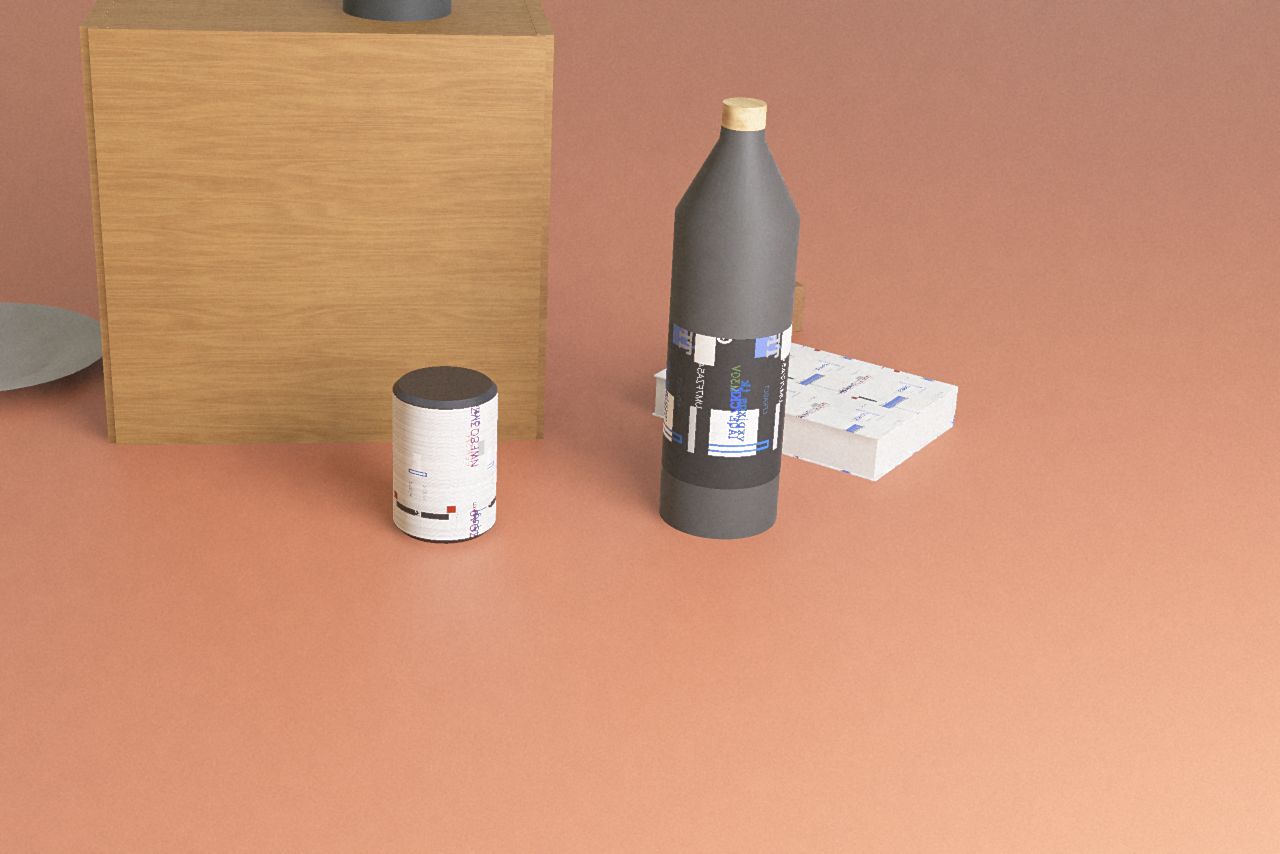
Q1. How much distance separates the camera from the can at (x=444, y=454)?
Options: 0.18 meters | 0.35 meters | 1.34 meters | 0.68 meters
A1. 1.34 meters

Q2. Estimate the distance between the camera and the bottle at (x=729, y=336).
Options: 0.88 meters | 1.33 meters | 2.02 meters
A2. 1.33 meters

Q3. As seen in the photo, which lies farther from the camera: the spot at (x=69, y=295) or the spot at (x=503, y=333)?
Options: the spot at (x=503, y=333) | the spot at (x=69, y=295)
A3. the spot at (x=69, y=295)

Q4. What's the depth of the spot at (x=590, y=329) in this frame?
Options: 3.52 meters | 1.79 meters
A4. 1.79 meters

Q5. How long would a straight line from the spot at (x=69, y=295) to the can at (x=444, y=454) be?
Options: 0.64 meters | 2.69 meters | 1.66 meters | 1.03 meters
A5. 0.64 meters

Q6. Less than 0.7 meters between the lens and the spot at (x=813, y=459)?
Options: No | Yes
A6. No

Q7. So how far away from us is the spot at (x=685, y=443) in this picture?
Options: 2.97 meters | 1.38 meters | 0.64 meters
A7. 1.38 meters

